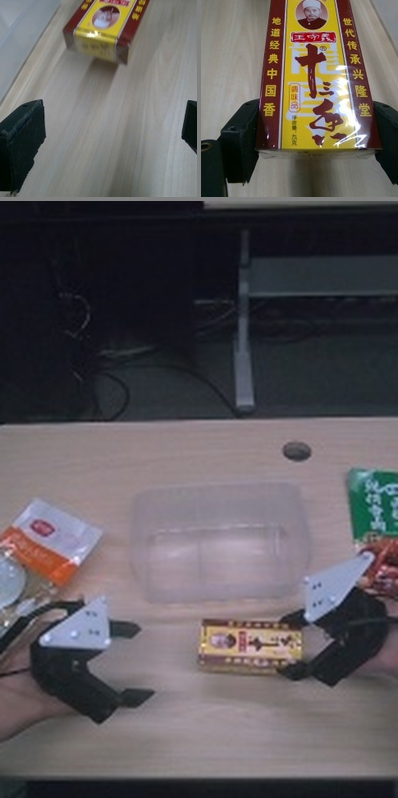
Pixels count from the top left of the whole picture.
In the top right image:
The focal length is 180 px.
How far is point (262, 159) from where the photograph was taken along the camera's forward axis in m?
0.136

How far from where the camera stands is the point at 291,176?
13.1cm

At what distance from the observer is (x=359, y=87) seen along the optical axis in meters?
0.087

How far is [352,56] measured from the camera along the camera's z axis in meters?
0.095

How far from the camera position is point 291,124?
0.258ft

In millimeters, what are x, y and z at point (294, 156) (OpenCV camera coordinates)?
(-2, 29, 88)

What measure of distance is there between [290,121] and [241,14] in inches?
6.81

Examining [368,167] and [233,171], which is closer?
[233,171]

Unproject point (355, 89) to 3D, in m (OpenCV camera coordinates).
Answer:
(0.027, -0.005, 0.087)

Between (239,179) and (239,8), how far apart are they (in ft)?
0.648

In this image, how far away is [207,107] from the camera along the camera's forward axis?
152 millimetres

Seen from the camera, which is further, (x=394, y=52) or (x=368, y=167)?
(x=394, y=52)

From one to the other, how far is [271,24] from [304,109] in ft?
0.195

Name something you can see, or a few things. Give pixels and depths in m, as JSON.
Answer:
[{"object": "pale wooden table", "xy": [206, 82], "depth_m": 0.163}, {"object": "red-and-yellow rectangular cardboard spice box", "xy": [316, 78], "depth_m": 0.089}]

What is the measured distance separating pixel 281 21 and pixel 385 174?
0.428 ft

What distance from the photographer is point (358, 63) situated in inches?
3.68

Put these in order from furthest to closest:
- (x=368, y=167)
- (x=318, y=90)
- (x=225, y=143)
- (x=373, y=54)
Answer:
1. (x=373, y=54)
2. (x=368, y=167)
3. (x=318, y=90)
4. (x=225, y=143)

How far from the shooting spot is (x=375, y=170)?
135mm
